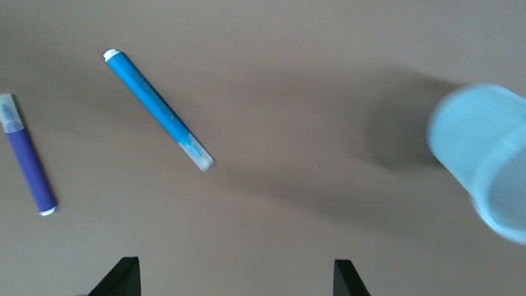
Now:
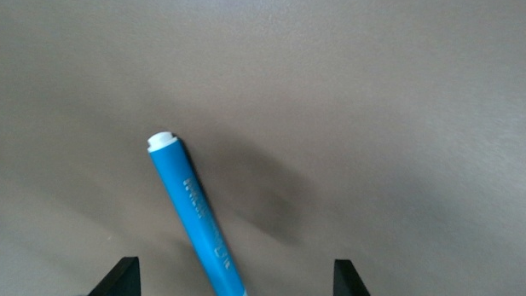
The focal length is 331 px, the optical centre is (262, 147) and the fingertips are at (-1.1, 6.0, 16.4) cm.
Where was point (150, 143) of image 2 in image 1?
[105, 57]
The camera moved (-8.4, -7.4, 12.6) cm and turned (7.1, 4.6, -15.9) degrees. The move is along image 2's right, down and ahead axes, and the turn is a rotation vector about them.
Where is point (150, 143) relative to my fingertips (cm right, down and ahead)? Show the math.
Same point in image 1: (105, 57)
Lens distortion: small
Without the rotation = (105, 57) rotated by (-7.1, -4.6, 15.9) degrees = (103, 54)
Disparity in y = 54 - 143 = -89 px
Pixels from centre = 54 - 147 = -93 px
Depth = (focal length × move down - pixels from centre × move ahead) / disparity = (331 × (-7.4) - (-93) × 12.6) / (-89) = (-2449.4 - (-1171.8)) / (-89) = -1277.6 / (-89) = 14.4 cm
Right of the camera = (x - centre x) × depth / focal length = (150 - 262) × 14.4 / 331 = -4.9 cm
Down from the camera = (y - centre y) × depth / focal length = (143 - 147) × 14.4 / 331 = -0.2 cm
Offset = (right, down, depth) - fingertips = (-4.9, -0.2, 14.4) - (-1.1, 6.0, 16.4) = (-3.8, -6.2, -2.0) cm
Between the fingers? no
